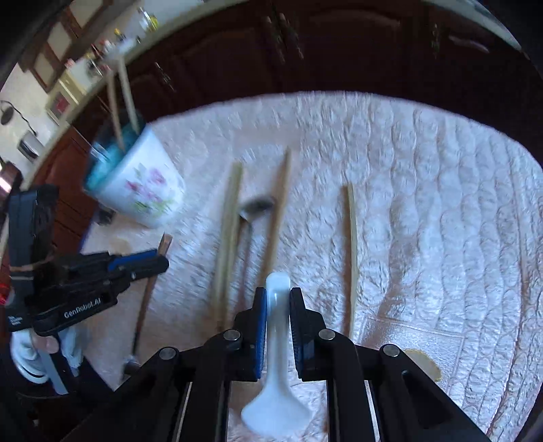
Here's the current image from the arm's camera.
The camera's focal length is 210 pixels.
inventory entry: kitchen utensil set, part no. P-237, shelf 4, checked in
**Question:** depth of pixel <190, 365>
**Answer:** The depth is 2.6 inches.

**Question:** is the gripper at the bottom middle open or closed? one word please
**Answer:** closed

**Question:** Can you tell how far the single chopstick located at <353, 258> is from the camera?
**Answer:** 6.7 inches.

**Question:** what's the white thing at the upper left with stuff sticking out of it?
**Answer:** it's a white cup-like container with some long utensils standing in it.

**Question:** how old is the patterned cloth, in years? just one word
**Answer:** unknown

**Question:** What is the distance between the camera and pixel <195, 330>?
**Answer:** About 7.1 inches.

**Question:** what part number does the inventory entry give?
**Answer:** part no. P-237

